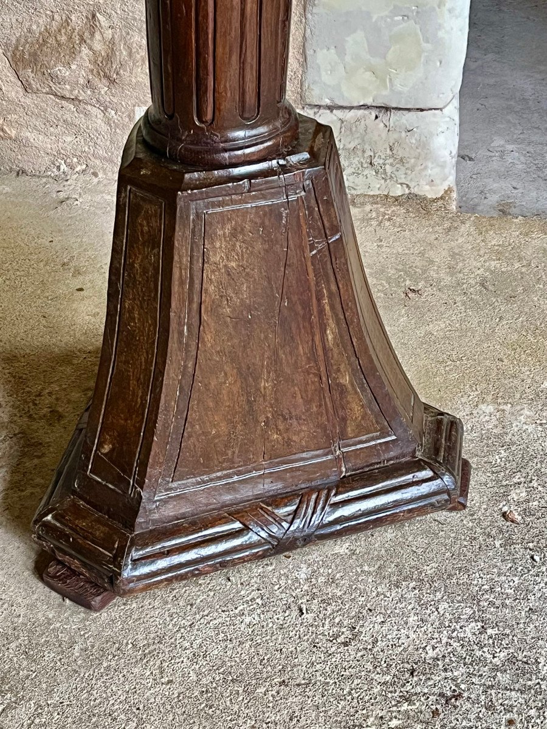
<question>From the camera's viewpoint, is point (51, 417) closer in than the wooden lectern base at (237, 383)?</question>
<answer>no</answer>
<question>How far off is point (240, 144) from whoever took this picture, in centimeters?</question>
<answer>Point (240, 144) sits about 137.7 cm away.</answer>
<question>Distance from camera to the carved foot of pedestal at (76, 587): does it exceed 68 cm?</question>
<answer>yes</answer>
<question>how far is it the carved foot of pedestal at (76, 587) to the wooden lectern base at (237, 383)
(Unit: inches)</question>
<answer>The distance is about 11.5 in.</answer>
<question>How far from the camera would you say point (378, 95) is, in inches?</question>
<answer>Looks like 87.3 in.</answer>
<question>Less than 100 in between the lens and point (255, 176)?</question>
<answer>yes</answer>
